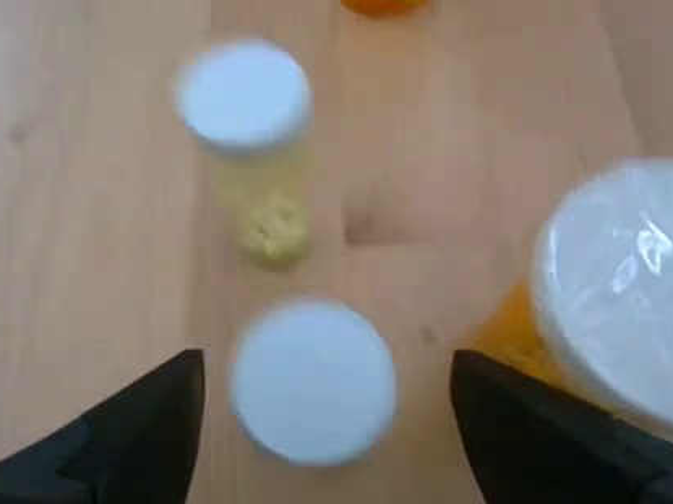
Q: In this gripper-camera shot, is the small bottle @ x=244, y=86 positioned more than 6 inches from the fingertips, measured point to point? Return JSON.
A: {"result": false}
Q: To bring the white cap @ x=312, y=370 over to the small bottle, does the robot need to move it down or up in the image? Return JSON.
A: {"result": "up"}
